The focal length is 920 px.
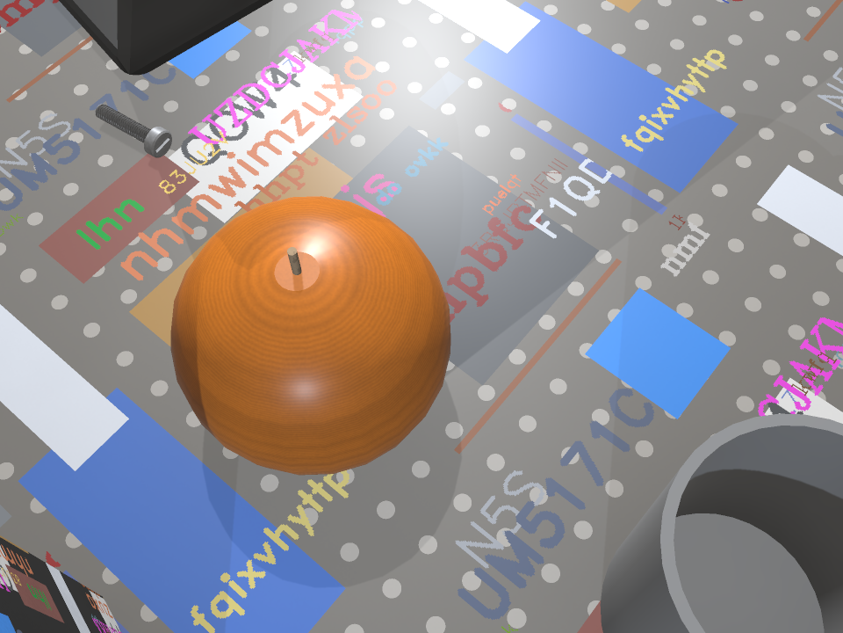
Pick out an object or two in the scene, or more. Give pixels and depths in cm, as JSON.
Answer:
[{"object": "bolt", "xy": [150, 137], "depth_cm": 34.9}]

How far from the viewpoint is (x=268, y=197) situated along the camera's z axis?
1.146ft

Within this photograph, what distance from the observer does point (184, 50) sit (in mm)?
380

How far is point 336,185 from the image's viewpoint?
0.352m

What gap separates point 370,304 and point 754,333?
0.151m

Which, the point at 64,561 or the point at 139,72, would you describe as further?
the point at 139,72

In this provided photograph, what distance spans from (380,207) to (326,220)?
0.092 m

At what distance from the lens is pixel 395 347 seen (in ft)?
0.811

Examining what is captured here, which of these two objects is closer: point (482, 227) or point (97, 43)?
point (482, 227)

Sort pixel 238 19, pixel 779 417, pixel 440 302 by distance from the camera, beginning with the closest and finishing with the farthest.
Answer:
1. pixel 779 417
2. pixel 440 302
3. pixel 238 19

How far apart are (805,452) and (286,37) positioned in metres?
0.265

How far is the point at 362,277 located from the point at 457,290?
0.088 m

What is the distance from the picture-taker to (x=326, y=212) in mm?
260

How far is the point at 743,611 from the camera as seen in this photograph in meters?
0.275

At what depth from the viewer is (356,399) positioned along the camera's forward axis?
24.4cm

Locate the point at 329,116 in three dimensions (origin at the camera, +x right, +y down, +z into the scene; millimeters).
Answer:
(-37, -80, 367)

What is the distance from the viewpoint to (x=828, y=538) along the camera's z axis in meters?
0.258

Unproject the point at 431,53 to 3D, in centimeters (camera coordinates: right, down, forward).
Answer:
(0.4, -10.9, 38.2)
